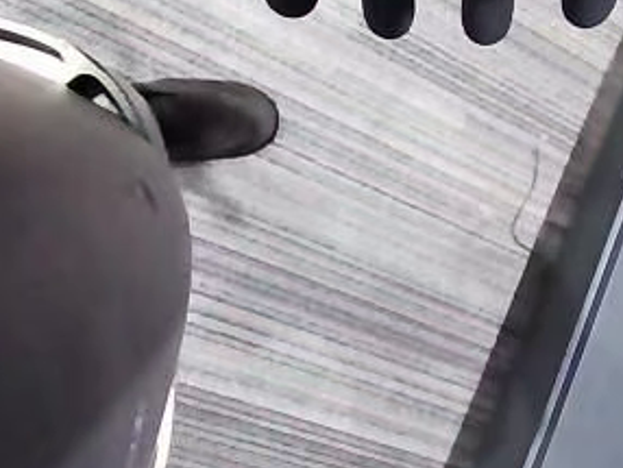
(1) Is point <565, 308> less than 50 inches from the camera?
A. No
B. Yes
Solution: B
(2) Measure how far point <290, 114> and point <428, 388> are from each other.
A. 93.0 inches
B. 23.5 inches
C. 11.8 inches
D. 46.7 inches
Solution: C
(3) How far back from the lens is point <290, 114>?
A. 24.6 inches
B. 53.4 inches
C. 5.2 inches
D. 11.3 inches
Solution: A
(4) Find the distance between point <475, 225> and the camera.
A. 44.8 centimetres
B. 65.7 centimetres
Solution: B
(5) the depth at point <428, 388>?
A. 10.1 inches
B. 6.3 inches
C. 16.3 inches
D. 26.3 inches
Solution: D
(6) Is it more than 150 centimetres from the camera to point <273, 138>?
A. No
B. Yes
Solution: A
